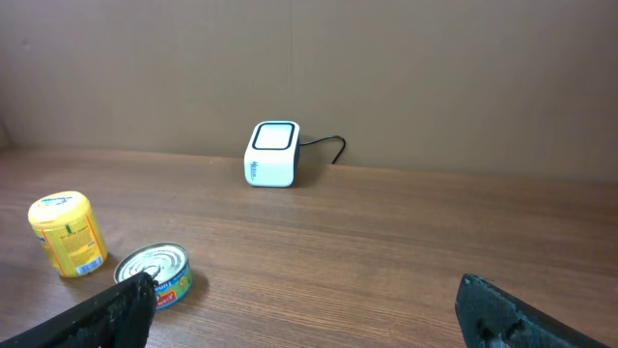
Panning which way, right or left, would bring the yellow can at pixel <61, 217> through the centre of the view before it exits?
left
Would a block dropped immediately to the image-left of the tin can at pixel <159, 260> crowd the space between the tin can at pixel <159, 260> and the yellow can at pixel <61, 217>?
yes
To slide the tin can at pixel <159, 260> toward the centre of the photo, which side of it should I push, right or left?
left
